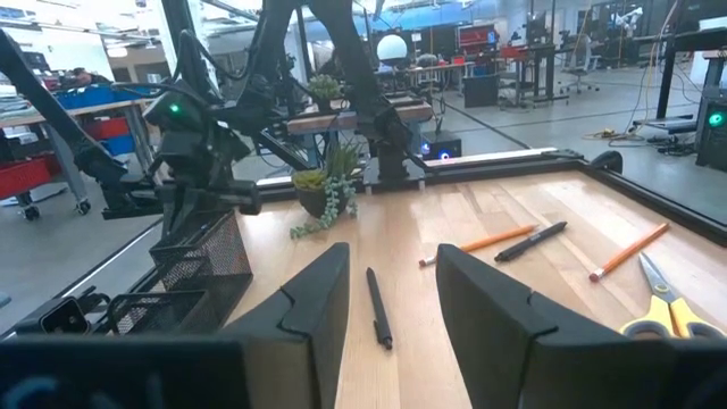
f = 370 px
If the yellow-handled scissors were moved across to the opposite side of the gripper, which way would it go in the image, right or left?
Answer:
left
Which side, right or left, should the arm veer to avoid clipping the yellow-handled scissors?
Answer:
left
